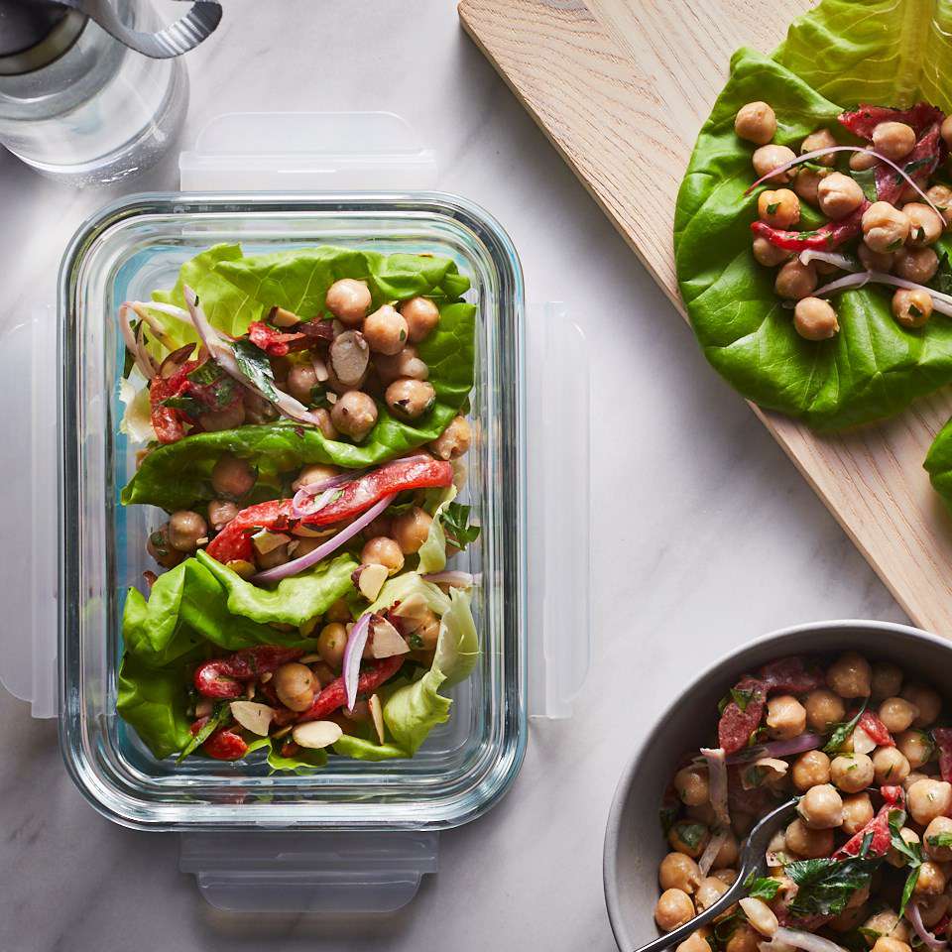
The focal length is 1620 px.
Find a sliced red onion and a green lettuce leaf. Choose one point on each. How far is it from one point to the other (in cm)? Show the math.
Sliced red onion: pixel (841, 148), depth ≈ 52.5 cm
Green lettuce leaf: pixel (306, 443), depth ≈ 50.7 cm
Offset across the image ≈ 19.6 cm
Depth offset = 52.5 − 50.7 = 1.8 cm
Straight-line distance = √(offset across the image² + depth offset²) = √(19.6² + 1.8²) = 19.7 cm
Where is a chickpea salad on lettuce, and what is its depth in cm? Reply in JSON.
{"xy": [299, 507], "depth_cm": 50.5}
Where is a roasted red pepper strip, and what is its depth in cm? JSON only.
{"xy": [333, 510], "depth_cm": 50.4}
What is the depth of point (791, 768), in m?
0.52
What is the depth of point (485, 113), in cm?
55.3
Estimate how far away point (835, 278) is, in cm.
53.4
